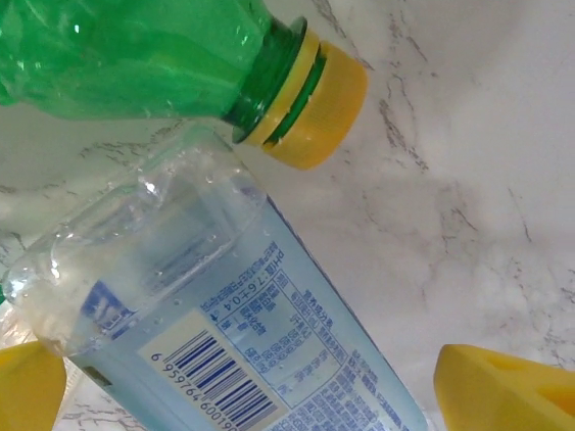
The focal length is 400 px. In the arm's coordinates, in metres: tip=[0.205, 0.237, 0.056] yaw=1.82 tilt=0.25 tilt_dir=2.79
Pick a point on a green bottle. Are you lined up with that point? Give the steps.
Green bottle: pixel (79, 39)
Where the gripper would land: (250, 363)
Error right in the picture ≈ -0.031 m
Error up in the picture ≈ 0.069 m
Picture right, in the arm's axes = (cos(yaw), sin(yaw)) = (cos(1.82), sin(1.82)) = (-0.247, 0.969)
Picture up, in the arm's axes = (-sin(yaw), cos(yaw)) = (-0.969, -0.247)
Move = error right · picture right + error up · picture up = -0.031 · (-0.247, 0.969) + 0.069 · (-0.969, -0.247) = (-0.059, -0.047) m
New position = tip + move = (0.205, 0.237) + (-0.059, -0.047) = (0.146, 0.190) m
Length of the move = √((-0.059)² + (-0.047)²) = 0.075 m
Lined up (within 0.02 m)? 0.075 ≥ 0.02, so no
